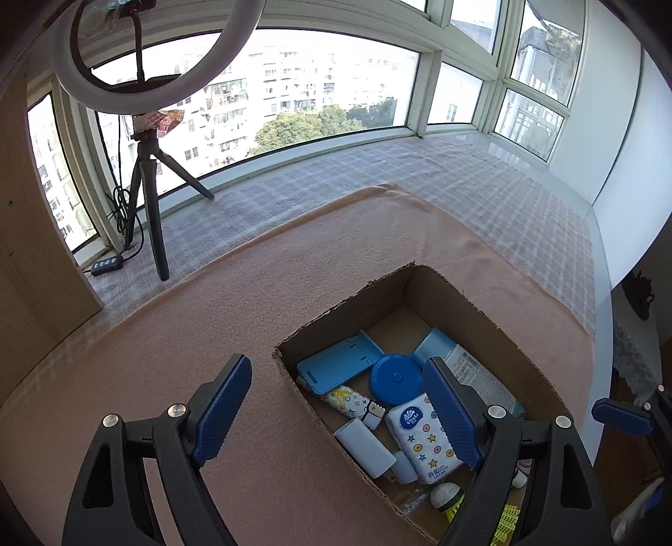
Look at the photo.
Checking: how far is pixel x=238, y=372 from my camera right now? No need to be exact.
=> 10 centimeters
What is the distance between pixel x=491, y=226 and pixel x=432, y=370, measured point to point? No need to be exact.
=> 45 centimeters
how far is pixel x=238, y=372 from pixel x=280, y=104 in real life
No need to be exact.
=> 55 centimeters
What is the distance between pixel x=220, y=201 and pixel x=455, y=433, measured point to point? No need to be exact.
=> 46 centimeters
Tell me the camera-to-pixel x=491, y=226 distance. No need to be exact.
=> 44 centimeters
